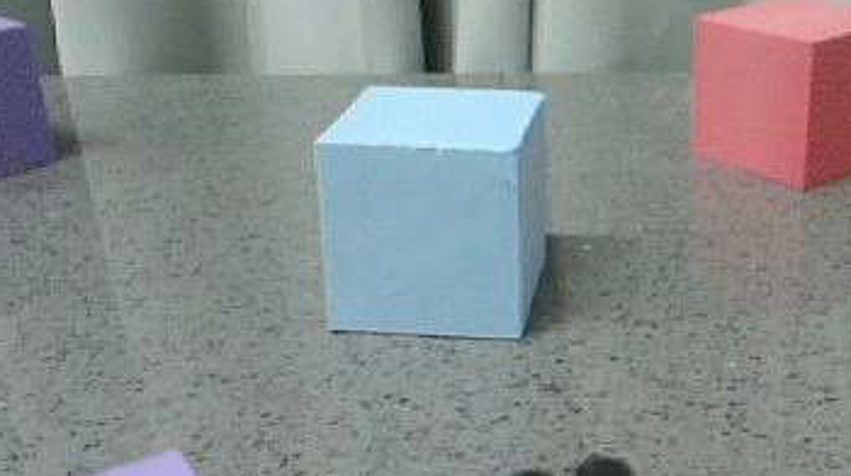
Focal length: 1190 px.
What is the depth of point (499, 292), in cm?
35.5
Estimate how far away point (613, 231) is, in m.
0.434
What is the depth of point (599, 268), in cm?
40.6
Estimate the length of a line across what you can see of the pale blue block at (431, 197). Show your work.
Actual size: about 8.1 cm
Endpoints: (431, 88), (431, 333)
Size in pixels = 333 - 88 = 245 px
